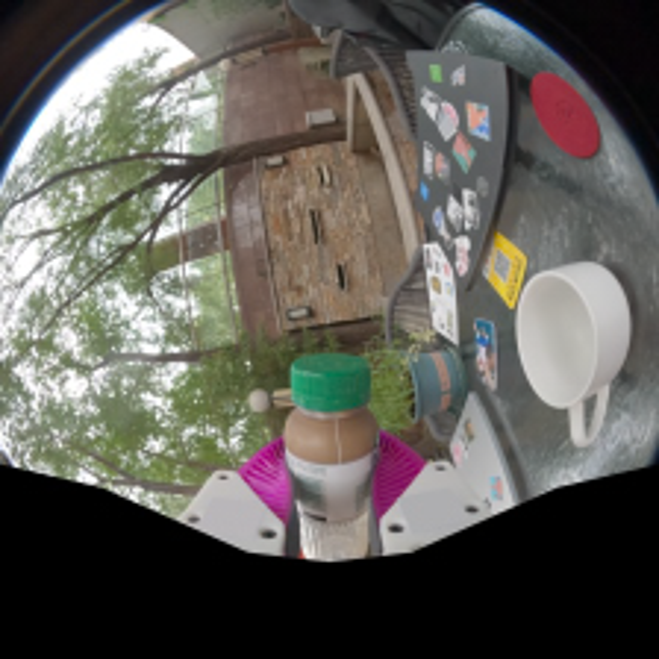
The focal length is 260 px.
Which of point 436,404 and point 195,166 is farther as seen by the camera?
point 195,166

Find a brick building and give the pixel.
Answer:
(280, 104)

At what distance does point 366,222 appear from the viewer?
3157 millimetres

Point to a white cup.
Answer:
(575, 330)

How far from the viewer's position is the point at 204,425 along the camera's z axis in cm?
301.8

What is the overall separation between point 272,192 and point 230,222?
0.72m

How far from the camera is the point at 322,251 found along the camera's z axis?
325.8cm

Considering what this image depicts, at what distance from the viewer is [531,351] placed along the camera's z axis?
154 millimetres

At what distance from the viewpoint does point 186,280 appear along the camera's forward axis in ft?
11.10

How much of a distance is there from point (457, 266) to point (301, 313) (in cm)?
303.1

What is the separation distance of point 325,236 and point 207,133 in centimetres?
296.6

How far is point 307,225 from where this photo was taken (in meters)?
3.21

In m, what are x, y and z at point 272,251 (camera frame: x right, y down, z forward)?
(-0.768, -1.023, 3.286)

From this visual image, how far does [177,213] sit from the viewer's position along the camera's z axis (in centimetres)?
322.4

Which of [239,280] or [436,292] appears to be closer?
[436,292]

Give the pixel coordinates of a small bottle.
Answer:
(330, 442)

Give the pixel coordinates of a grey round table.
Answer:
[545, 222]

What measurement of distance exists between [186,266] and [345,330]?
2539mm

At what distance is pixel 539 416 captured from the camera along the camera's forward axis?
21.6cm

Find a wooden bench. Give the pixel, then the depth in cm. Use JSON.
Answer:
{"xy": [389, 166], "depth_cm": 151.8}

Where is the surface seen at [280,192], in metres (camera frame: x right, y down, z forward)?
(-0.670, -1.863, 3.157)

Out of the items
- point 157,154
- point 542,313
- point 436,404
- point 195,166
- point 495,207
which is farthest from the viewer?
point 195,166
